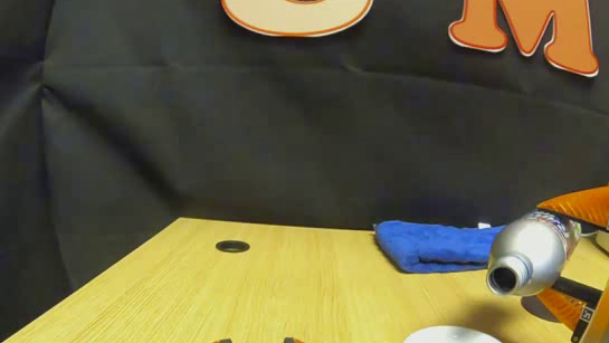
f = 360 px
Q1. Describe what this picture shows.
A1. A silver bottle is held by an orange gripper at the right, above a light wooden table with a folded blue cloth and part of a white round object, in front of a black backdrop with orange letters.

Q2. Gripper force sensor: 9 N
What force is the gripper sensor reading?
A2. The gripper force sensor reads 9 N.

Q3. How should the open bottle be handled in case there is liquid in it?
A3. Keep it upright and grip it gently.

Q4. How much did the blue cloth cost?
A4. I can't tell the cloth's price from a photo.

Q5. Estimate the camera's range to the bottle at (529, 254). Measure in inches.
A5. 8.6 in

